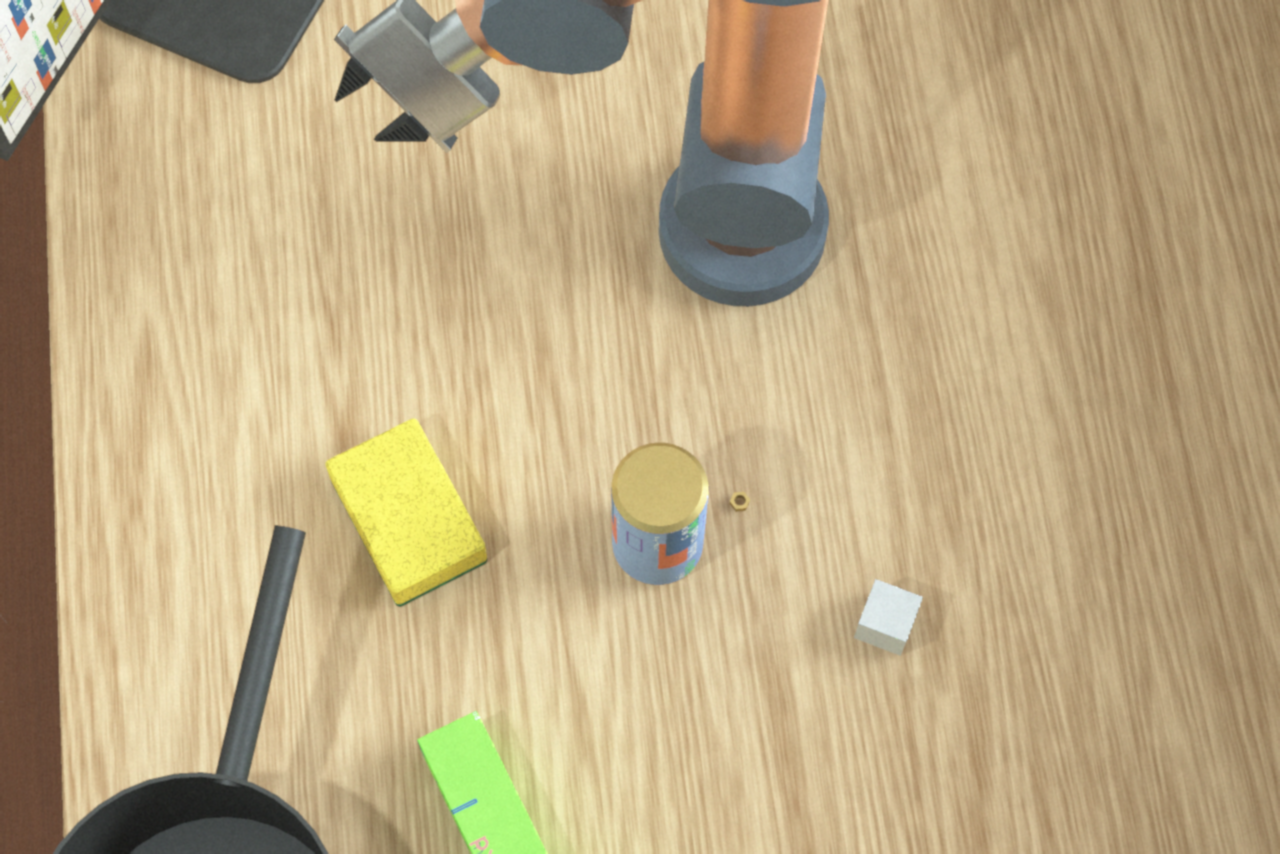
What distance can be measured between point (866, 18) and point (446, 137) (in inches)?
15.43

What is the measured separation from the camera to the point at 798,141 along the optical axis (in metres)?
1.558

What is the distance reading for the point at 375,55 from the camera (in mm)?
1585

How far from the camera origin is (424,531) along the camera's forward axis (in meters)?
1.610

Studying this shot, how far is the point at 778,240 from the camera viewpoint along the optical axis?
5.340 ft

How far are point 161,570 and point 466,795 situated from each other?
11.36 inches

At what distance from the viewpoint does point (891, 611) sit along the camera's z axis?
62.67 inches

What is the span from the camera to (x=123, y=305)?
1.715 m

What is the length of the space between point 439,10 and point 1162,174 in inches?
23.06

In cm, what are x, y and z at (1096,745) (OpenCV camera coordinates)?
(32.1, 22.4, 159.3)

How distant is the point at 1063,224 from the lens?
1745mm

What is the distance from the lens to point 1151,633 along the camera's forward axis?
5.328 feet

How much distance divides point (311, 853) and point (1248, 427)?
75.0 cm

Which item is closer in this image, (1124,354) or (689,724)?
(689,724)

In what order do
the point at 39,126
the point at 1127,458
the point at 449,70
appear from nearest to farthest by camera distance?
1. the point at 449,70
2. the point at 1127,458
3. the point at 39,126

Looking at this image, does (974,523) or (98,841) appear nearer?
(98,841)

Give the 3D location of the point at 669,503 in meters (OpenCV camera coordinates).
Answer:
(0.020, 0.052, 1.529)
